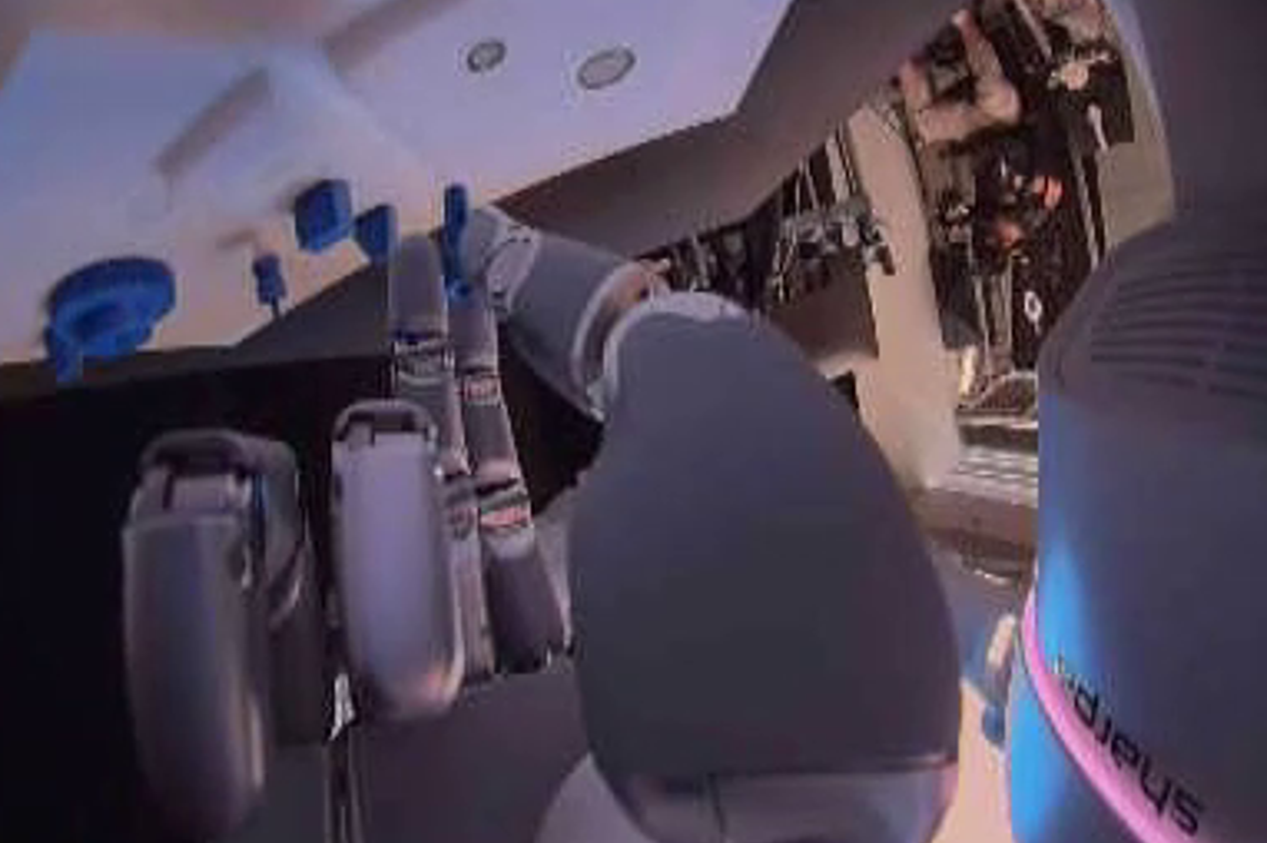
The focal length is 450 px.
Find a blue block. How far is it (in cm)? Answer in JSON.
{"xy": [323, 210], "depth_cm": 14.9}
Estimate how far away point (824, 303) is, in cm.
141.1
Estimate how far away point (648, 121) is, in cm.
21.5
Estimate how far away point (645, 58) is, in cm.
15.8
